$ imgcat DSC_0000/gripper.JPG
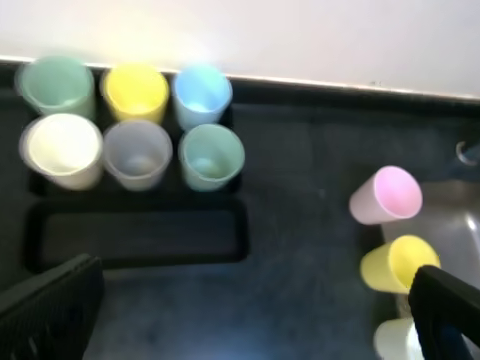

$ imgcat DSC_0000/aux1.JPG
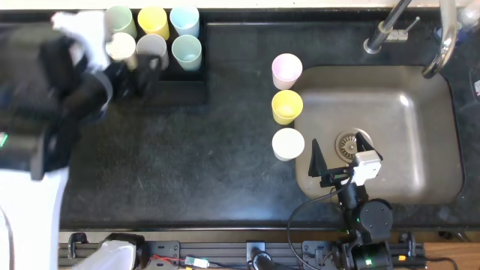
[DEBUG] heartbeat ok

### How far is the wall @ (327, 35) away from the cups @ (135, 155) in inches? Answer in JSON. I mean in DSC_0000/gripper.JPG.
{"estimate_in": 11.7}

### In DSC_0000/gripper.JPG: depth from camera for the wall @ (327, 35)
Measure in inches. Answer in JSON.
{"estimate_in": 17.0}

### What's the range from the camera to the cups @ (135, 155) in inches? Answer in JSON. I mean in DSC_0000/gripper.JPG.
{"estimate_in": 16.2}

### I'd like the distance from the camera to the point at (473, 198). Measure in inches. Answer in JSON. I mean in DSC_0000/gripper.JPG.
{"estimate_in": 24.0}

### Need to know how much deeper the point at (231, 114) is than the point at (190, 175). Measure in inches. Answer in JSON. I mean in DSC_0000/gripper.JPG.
{"estimate_in": 5.0}

